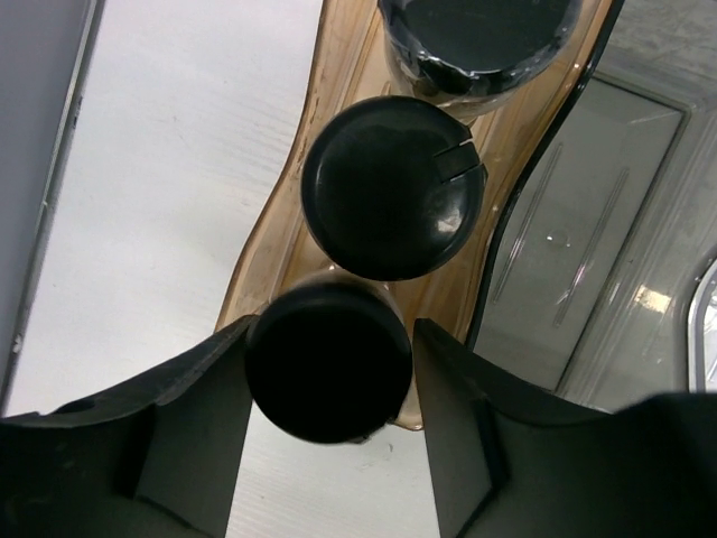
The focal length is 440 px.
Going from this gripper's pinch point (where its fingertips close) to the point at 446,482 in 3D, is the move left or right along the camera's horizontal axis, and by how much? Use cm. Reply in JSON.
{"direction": "right", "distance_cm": 2.7}

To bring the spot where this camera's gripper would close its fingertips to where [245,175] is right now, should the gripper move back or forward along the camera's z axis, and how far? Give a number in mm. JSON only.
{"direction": "forward", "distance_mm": 54}

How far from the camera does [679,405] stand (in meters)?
0.034

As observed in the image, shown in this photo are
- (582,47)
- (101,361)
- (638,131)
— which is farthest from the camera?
(101,361)

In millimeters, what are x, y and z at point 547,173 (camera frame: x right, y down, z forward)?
(87, -46, 195)

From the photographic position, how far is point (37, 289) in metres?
0.219

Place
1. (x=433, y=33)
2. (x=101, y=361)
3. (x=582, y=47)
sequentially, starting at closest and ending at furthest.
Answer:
1. (x=433, y=33)
2. (x=582, y=47)
3. (x=101, y=361)

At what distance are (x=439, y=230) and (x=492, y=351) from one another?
13.1cm

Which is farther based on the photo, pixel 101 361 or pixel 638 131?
pixel 101 361

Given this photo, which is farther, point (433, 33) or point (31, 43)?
point (31, 43)

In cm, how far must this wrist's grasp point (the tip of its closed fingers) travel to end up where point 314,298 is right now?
4.6

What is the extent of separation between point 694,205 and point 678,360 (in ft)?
0.240

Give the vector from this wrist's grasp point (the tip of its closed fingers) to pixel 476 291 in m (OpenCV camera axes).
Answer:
(0.050, -0.011, 0.008)

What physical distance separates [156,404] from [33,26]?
8.62 inches

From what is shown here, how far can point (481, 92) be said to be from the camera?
0.094 metres

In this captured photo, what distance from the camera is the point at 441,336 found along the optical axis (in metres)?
0.122

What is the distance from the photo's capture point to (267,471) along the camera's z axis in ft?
0.746

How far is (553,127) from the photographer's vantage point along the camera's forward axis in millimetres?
142

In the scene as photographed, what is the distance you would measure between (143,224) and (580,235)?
20.5cm

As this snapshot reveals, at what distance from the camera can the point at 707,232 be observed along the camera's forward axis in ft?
0.649

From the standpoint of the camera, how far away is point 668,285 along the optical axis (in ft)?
0.663

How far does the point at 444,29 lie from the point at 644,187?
0.153 metres

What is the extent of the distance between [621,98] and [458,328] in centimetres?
13.0

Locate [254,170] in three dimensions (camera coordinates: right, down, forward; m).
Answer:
(-0.046, -0.049, 0.203)

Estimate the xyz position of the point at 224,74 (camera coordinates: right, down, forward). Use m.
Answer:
(-0.059, -0.092, 0.197)

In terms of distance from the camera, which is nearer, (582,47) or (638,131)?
(582,47)

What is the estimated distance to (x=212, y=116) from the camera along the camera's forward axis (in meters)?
0.201
